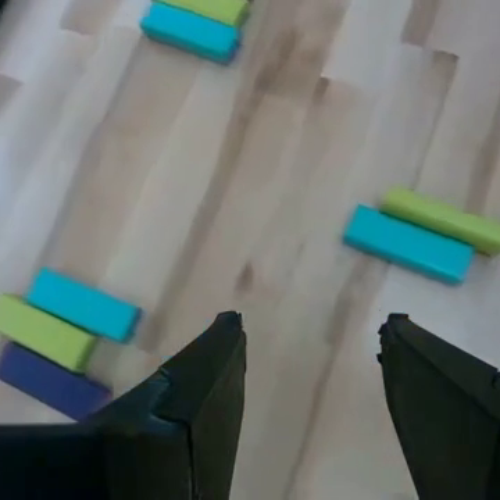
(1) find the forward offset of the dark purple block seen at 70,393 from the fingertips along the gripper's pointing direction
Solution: roughly 5.3 in
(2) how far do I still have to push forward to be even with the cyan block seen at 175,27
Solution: roughly 10.7 in
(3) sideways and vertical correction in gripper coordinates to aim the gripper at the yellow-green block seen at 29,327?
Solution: left: 6.7 in, down: 3.5 in
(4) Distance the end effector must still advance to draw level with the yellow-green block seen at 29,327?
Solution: roughly 6.3 in
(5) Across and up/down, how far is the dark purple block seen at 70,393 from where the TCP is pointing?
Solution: left: 5.4 in, down: 4.8 in
